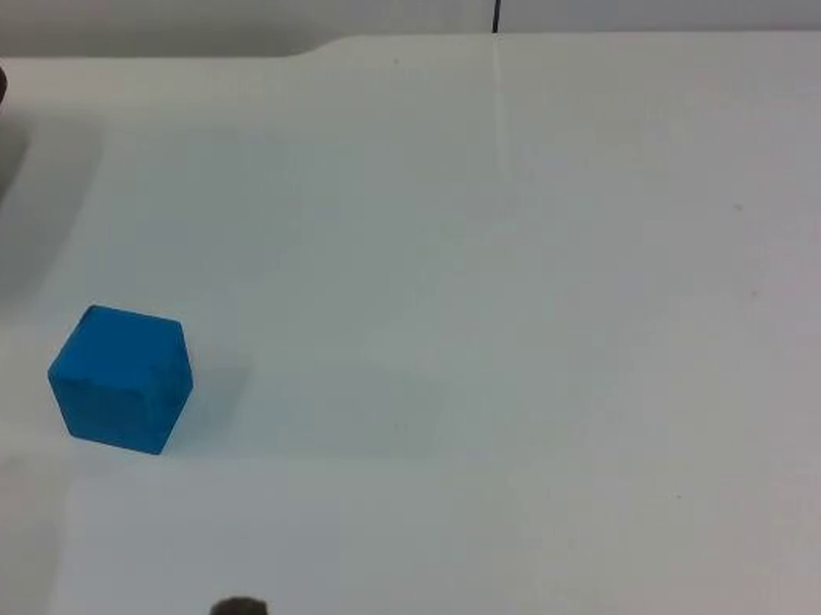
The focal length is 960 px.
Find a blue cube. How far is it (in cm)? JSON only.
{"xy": [121, 379], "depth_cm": 45.0}
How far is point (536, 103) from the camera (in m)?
0.662
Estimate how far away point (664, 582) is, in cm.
42.4
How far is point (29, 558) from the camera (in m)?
0.445
